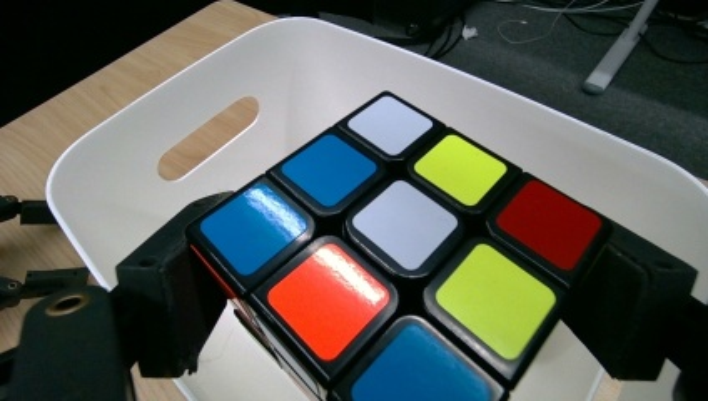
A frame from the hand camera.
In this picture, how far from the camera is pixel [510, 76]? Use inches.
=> 55.5 in
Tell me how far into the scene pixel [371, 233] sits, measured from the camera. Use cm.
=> 7.2 cm
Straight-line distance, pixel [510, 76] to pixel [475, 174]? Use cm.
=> 153.0 cm
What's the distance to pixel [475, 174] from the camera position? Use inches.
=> 3.1 in
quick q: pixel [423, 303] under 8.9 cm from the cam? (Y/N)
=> Y
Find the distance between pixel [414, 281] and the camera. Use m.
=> 0.067 m
